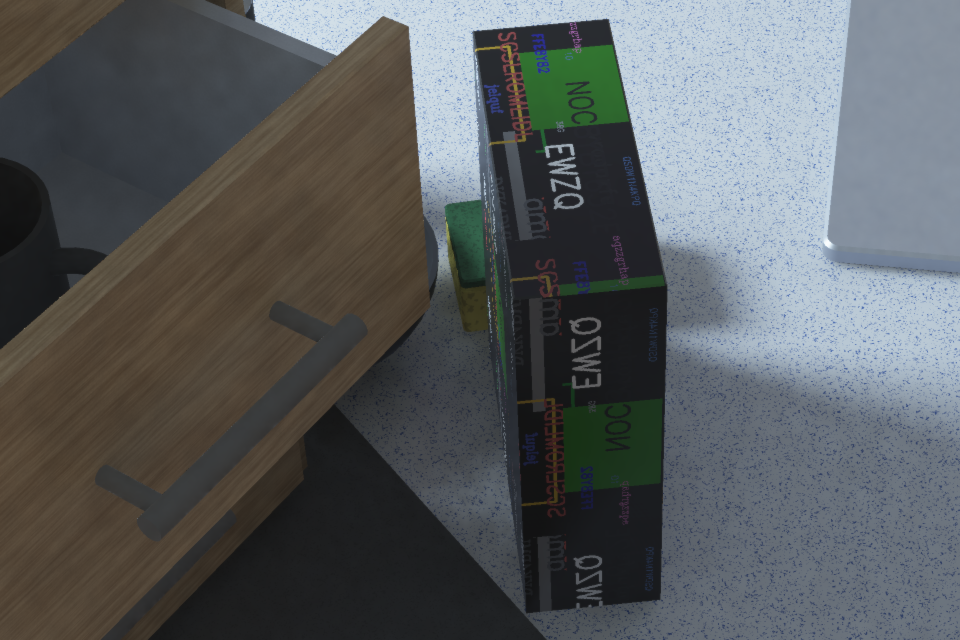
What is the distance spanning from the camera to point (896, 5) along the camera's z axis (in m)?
1.38

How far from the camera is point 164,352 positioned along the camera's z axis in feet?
2.70

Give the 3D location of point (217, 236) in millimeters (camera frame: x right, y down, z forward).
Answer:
(-92, -29, 822)

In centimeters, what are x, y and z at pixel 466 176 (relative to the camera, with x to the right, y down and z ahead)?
(-0.7, -8.0, 130.3)

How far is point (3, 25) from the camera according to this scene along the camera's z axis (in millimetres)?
817

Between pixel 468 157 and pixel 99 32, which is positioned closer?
pixel 99 32

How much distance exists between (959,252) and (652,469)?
28.8 cm

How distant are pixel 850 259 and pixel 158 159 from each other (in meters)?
0.40

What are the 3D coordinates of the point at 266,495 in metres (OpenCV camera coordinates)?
(-0.101, 0.083, 1.105)

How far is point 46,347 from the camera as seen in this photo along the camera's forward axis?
30.01 inches

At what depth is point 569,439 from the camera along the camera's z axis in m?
1.00

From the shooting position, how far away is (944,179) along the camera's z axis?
126.7 centimetres

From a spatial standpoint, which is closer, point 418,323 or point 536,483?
point 536,483

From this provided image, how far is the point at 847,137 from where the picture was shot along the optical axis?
1.29 m

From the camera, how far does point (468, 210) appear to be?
1.23m

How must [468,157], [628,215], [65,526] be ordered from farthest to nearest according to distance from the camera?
[468,157]
[628,215]
[65,526]

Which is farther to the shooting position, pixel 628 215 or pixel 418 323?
pixel 418 323

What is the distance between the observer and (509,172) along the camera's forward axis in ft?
3.27

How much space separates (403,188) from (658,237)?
36.4cm

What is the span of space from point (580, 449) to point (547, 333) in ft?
0.24

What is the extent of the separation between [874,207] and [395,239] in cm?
40.6

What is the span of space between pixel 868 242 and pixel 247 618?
1.277ft

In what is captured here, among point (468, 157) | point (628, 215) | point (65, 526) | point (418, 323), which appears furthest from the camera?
point (468, 157)
